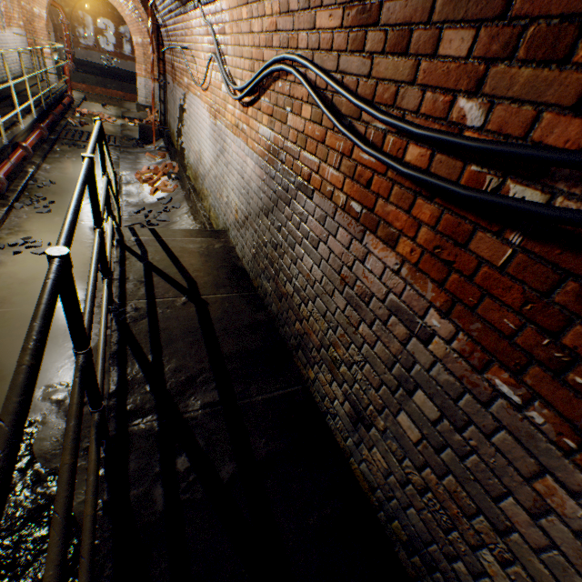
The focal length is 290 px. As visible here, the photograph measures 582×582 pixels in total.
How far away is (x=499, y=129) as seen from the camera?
94 centimetres

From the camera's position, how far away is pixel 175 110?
26.7ft

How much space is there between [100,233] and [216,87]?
3049 millimetres

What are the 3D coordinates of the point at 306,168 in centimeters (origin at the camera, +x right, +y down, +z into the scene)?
(11, -88, 209)

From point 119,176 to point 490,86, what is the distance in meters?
8.78

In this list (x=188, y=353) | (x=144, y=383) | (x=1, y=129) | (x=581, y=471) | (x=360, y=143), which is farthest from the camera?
(x=1, y=129)

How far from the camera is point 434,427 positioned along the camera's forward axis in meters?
1.32

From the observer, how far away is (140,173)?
24.8 ft

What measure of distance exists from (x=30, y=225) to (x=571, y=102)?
6.75 metres

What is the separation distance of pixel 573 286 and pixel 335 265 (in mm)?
1194

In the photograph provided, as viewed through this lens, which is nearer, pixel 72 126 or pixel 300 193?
pixel 300 193

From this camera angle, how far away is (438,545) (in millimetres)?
1345

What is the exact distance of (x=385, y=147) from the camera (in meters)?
1.41

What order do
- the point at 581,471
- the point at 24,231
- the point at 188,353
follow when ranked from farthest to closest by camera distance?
1. the point at 24,231
2. the point at 188,353
3. the point at 581,471

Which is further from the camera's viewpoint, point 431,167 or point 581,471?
point 431,167

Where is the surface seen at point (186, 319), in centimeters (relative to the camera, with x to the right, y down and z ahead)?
(-95, 26, 266)

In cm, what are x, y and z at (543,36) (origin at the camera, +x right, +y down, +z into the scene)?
(69, -70, 80)

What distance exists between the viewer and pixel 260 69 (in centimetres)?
243

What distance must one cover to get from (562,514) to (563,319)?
2.04ft

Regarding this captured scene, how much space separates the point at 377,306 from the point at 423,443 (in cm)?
69

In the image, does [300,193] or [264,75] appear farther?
[264,75]

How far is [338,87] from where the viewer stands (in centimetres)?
154

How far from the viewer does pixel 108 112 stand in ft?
45.1
